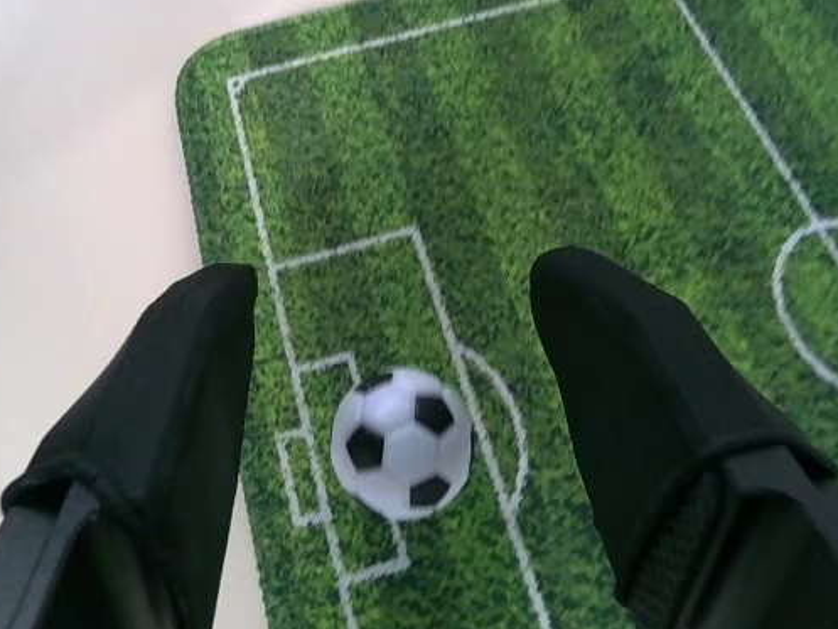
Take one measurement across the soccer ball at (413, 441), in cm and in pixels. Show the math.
Physical size ≈ 2.5 cm
Endpoints: (338, 476), (467, 417)
Size in the image = √((467 − 338)² + (476 − 417)²) = 142 px
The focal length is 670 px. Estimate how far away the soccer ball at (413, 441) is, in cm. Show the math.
Distance = focal length × physical size / size in the image = 670 × 2.5 / 142 = 11.8 cm
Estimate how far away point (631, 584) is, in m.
0.07
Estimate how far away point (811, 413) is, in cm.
12.3
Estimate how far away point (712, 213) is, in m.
0.14
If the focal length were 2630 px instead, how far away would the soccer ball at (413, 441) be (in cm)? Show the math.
Distance = focal length × physical size / size in the image = 2630 × 2.5 / 142 = 46.3 cm
